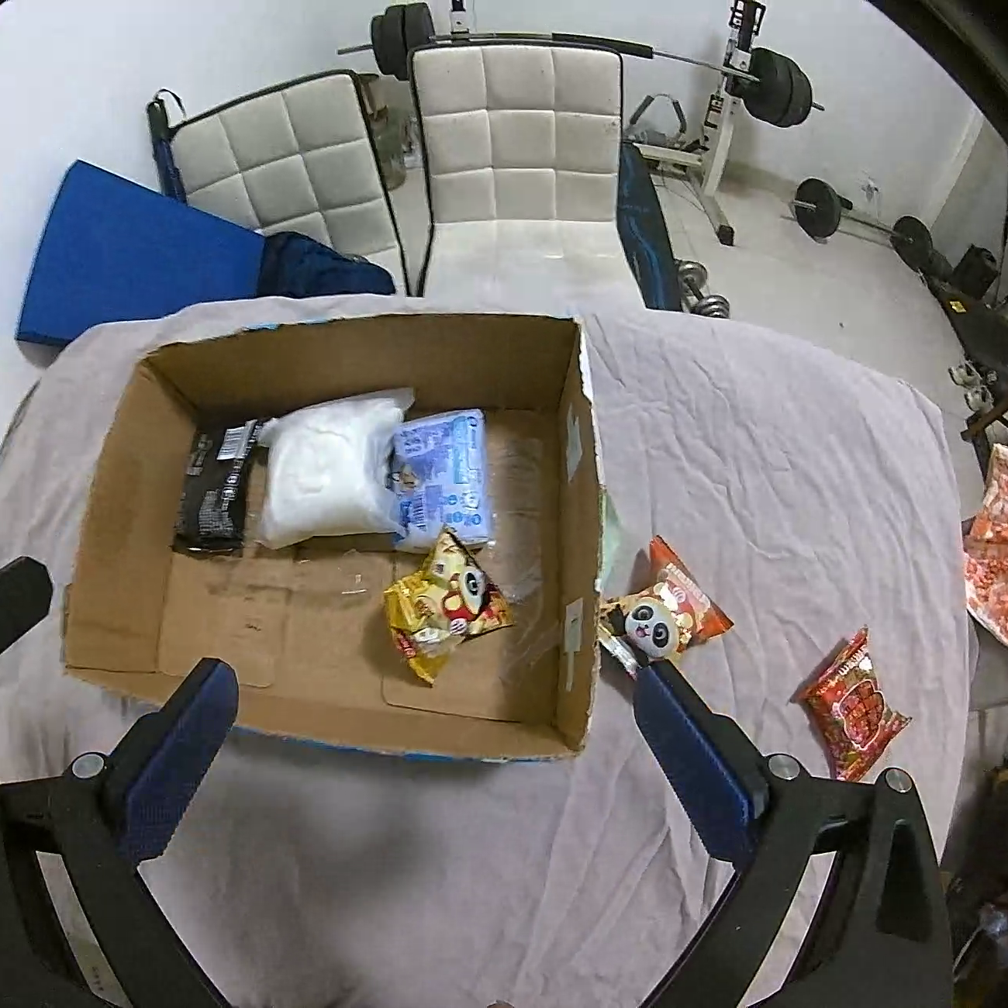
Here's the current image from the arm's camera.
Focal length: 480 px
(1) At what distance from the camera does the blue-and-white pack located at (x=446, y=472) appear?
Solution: 12.6 inches.
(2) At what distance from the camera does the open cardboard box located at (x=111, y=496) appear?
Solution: 11.8 inches.
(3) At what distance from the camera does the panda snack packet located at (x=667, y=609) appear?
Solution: 10.8 inches.
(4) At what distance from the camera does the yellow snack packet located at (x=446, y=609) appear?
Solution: 11.3 inches.
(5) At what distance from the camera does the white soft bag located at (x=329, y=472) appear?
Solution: 12.4 inches.
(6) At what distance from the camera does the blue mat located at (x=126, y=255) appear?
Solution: 20.5 inches.
